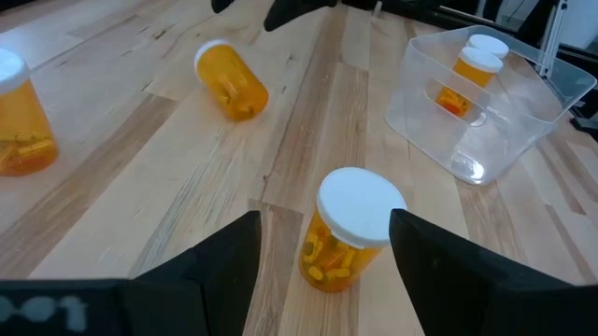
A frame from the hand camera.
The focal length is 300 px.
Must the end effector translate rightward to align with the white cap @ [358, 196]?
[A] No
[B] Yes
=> [B] Yes
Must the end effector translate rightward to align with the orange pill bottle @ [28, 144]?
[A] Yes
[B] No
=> [B] No
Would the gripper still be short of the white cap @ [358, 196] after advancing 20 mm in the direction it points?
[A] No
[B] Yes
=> [B] Yes
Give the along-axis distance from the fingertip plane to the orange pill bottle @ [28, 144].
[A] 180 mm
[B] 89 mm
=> [B] 89 mm
